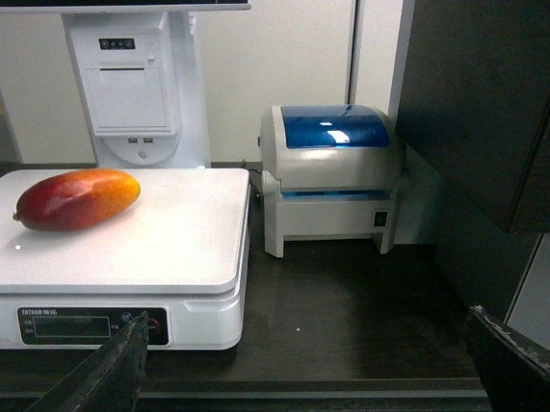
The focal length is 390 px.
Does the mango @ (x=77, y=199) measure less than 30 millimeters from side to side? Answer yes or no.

no

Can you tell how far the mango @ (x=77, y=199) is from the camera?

around 380 millimeters

